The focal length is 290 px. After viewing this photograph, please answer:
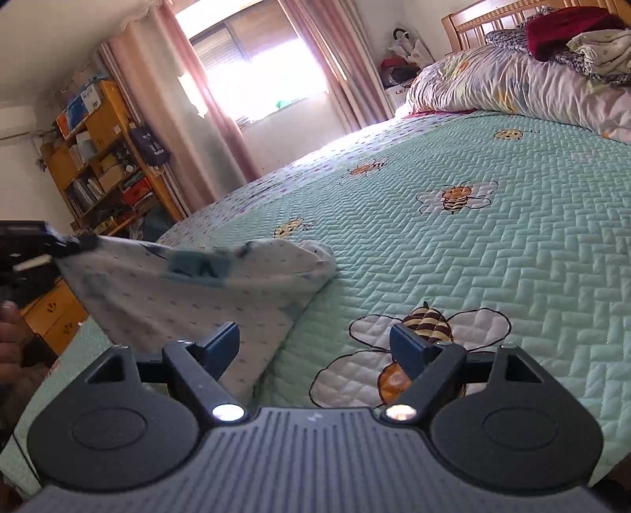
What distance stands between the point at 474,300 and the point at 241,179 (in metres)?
2.408

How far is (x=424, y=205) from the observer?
0.444 m

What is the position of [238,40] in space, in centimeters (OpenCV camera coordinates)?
(-87.7, -247.0, 258.8)

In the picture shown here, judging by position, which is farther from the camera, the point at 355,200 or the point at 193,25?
the point at 193,25

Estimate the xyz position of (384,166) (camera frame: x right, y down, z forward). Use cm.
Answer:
(18.3, -23.9, 73.6)

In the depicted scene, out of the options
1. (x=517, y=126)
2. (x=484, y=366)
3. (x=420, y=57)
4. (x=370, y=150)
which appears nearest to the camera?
(x=484, y=366)

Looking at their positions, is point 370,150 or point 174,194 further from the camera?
point 174,194

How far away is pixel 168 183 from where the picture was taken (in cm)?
228.1

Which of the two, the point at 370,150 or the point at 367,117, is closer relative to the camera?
the point at 370,150

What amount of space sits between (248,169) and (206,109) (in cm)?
67.0

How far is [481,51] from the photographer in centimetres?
81.5

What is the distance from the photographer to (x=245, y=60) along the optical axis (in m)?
2.690

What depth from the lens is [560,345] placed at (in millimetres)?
152

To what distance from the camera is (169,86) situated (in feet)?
6.694

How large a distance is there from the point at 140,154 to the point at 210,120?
2.150 ft

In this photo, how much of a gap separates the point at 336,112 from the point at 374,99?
36.2cm

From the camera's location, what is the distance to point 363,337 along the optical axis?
264mm

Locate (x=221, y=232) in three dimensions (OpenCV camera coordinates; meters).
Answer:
(-0.302, -0.080, 0.919)

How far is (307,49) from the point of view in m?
2.091

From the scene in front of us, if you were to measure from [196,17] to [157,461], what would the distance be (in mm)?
3430

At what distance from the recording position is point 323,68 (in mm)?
2153

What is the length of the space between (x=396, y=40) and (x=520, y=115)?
201.9 centimetres

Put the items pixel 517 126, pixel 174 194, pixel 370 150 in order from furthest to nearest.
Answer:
pixel 174 194 > pixel 370 150 > pixel 517 126
